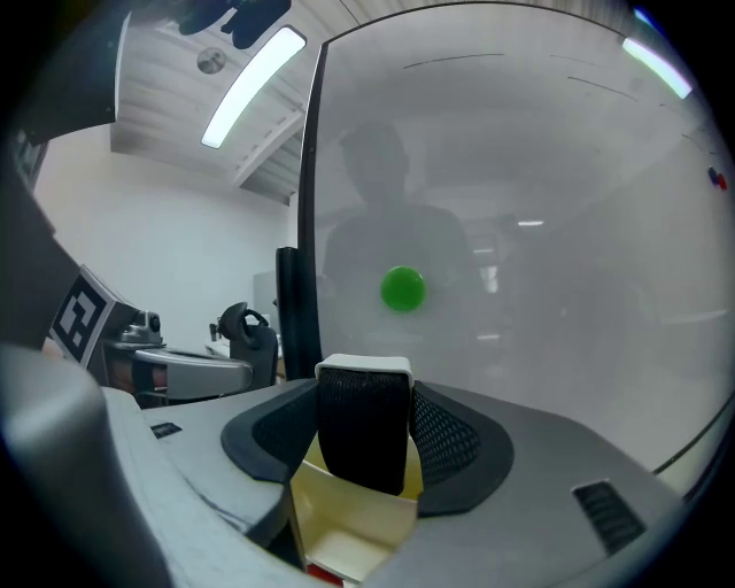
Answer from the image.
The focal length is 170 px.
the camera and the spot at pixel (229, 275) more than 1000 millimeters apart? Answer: yes
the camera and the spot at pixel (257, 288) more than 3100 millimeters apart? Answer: no
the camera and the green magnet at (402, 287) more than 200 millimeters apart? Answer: no
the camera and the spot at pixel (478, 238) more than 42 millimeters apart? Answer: yes
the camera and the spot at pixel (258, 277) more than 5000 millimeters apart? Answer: no
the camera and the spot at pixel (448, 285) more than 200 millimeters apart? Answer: no
